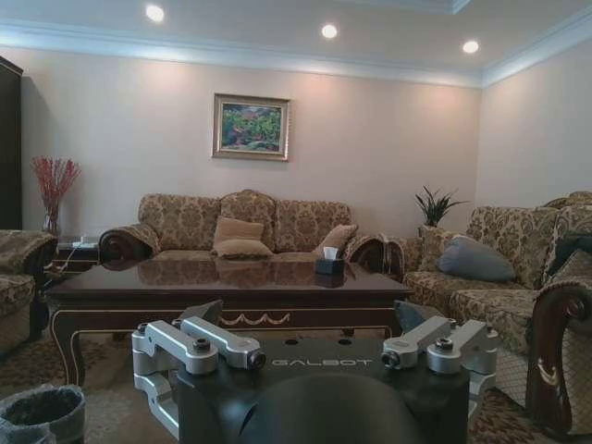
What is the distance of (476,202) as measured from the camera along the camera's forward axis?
13.726 feet

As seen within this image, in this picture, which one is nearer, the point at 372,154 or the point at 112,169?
the point at 112,169

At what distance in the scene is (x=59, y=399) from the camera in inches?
48.23

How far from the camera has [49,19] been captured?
11.118 feet

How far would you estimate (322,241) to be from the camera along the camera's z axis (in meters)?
3.605

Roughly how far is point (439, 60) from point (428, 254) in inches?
96.49

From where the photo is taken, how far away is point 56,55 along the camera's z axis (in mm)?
3517

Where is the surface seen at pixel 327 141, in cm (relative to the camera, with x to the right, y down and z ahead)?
(39.6, -91.0, 394.0)

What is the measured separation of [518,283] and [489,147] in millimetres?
2193

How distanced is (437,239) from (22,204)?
3854mm

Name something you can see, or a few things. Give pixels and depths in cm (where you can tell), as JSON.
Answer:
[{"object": "table", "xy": [230, 289], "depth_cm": 169.2}, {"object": "bin", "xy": [41, 416]}]

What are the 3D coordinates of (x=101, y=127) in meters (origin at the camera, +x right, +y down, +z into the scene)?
(-1.907, -0.979, 3.606)

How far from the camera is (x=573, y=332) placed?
1407 millimetres

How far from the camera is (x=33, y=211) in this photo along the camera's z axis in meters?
3.549

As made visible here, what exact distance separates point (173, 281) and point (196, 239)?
165.8 cm

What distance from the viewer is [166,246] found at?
338.7cm

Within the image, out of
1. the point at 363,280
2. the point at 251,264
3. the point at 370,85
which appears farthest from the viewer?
the point at 370,85

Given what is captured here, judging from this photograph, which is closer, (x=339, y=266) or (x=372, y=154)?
(x=339, y=266)
